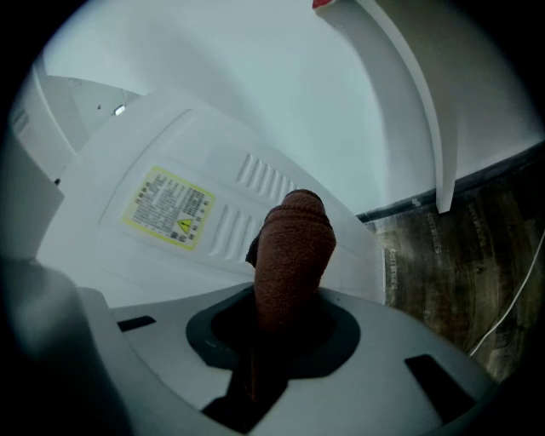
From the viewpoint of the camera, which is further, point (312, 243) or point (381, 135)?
point (381, 135)

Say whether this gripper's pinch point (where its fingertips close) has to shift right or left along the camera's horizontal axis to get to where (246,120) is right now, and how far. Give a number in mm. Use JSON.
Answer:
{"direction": "left", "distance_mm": 69}

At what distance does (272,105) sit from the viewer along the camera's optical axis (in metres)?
0.244

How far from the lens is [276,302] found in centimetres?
7.0

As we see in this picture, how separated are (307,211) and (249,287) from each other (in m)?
0.068

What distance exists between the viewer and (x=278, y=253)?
0.244 feet

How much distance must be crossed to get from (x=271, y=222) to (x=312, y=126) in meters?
0.315

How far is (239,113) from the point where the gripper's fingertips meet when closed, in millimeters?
378

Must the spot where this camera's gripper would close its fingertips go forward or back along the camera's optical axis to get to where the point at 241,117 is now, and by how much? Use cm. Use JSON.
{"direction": "forward", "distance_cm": 17.5}

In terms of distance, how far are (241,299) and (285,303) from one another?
0.027 m

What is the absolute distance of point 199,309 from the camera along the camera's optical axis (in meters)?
0.058

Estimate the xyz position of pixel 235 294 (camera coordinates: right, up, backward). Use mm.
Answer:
(-27, -50, -77)

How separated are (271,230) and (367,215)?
647 millimetres

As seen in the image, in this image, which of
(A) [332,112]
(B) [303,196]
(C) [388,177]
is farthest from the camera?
(C) [388,177]

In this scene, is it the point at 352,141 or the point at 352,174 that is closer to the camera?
the point at 352,141

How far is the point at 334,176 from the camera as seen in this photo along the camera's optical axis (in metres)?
0.402

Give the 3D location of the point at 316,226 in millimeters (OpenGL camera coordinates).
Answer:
(25, -5, -77)

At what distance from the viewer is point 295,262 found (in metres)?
0.070

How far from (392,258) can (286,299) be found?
65.1 cm

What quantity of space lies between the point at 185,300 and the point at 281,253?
0.066 m

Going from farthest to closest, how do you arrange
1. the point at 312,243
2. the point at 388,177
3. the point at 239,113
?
the point at 388,177, the point at 239,113, the point at 312,243

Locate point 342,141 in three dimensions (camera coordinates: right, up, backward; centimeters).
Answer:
(17.9, 20.5, -28.7)

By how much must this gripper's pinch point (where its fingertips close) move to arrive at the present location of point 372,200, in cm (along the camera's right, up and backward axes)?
(40.5, 13.0, -34.3)

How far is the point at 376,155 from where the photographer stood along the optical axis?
28.7 centimetres

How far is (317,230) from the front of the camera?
0.076 m

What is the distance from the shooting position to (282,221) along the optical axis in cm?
8.0

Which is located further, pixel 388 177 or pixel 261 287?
pixel 388 177
